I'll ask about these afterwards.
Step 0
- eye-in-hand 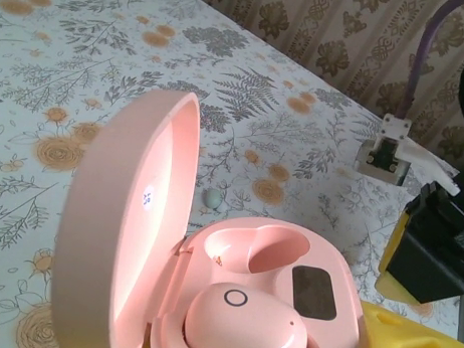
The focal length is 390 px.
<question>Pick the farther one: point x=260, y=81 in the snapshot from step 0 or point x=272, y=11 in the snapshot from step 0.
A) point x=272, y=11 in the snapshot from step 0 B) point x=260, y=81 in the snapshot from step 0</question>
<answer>A</answer>
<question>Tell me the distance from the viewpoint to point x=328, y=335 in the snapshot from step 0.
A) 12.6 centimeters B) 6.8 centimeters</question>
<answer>B</answer>
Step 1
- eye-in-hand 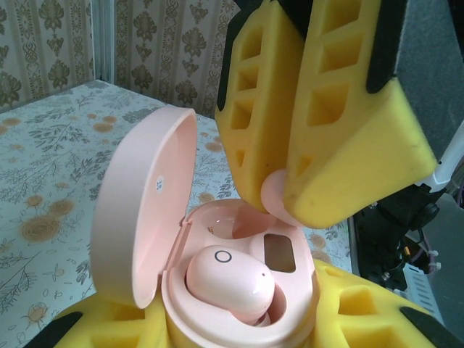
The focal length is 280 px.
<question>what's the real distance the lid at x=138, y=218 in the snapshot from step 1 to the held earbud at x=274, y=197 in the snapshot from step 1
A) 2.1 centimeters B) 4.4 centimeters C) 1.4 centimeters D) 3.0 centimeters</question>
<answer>B</answer>
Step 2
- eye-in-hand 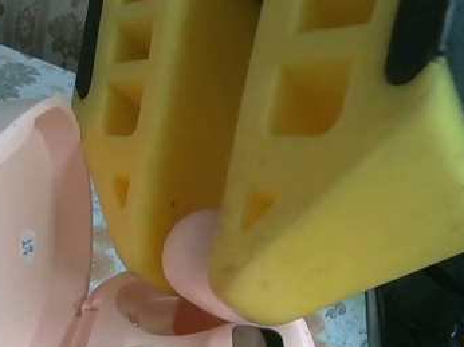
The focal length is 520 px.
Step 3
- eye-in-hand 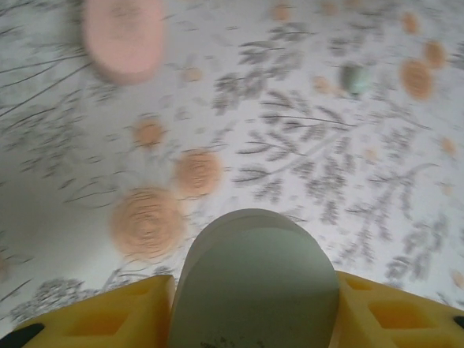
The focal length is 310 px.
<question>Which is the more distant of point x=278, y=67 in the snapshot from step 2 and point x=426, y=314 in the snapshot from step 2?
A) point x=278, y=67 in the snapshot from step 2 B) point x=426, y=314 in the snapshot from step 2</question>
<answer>B</answer>
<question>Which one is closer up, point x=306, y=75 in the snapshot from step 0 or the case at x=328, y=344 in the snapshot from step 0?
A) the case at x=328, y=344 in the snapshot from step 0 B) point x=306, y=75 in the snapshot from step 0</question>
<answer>A</answer>
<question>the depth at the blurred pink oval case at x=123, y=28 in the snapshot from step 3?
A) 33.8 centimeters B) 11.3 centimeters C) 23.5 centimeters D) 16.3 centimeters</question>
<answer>D</answer>
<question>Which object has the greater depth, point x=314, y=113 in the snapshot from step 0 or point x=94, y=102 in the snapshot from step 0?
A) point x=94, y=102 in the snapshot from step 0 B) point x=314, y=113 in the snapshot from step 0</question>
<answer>B</answer>
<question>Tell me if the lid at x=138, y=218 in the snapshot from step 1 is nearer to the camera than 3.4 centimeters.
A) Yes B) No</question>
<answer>B</answer>
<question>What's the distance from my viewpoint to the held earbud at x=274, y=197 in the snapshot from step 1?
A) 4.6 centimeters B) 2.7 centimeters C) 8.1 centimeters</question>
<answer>C</answer>
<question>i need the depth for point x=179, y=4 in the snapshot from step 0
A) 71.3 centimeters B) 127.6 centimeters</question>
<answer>A</answer>
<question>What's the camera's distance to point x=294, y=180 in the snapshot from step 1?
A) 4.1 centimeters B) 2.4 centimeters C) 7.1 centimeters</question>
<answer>C</answer>
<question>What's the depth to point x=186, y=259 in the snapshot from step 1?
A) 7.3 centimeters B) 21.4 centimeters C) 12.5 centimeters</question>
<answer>A</answer>
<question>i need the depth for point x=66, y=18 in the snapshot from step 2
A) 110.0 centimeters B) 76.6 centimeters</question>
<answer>B</answer>
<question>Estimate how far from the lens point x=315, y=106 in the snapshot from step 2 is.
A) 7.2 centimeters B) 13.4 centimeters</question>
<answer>A</answer>
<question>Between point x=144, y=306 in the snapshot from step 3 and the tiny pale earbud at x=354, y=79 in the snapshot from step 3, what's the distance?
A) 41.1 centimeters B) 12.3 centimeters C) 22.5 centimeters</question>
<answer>C</answer>
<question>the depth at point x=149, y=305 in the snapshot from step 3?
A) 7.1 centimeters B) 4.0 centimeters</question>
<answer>A</answer>
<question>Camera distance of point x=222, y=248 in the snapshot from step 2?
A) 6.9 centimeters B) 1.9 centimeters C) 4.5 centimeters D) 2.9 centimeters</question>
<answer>A</answer>
